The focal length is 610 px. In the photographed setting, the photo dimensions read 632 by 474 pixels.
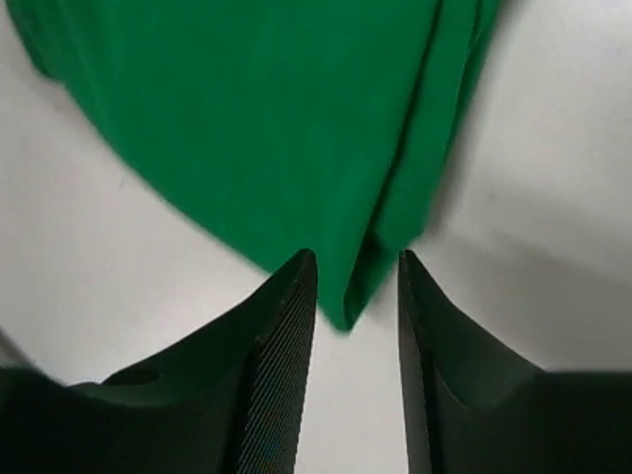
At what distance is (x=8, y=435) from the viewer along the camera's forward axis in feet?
0.123

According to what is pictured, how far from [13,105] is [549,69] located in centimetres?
32.2

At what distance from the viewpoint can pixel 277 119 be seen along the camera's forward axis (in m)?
0.198

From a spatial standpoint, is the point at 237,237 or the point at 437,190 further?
the point at 237,237

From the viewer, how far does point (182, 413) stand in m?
0.057

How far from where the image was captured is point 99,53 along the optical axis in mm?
240

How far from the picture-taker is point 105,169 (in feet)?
1.079

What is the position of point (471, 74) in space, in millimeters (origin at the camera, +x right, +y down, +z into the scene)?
(45, -47, 172)

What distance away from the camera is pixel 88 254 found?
1.212 feet

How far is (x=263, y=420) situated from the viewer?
93 millimetres

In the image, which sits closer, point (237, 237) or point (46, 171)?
point (237, 237)

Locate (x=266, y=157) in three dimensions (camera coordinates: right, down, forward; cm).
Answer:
(-1.6, -2.7, 20.6)

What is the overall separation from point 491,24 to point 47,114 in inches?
10.67

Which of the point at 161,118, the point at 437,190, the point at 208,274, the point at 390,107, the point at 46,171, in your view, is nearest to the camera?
the point at 390,107

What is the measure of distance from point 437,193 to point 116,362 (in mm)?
262

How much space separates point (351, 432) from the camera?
0.267 meters

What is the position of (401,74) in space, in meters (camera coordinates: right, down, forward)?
(0.024, -0.046, 0.169)

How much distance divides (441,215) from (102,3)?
0.481ft

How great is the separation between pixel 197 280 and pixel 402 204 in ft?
0.481

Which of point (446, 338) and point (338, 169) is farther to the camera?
point (338, 169)

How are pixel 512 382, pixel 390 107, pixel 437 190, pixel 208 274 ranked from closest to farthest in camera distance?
pixel 512 382 < pixel 390 107 < pixel 437 190 < pixel 208 274

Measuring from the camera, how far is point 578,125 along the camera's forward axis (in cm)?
16.2

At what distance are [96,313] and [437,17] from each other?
298 mm
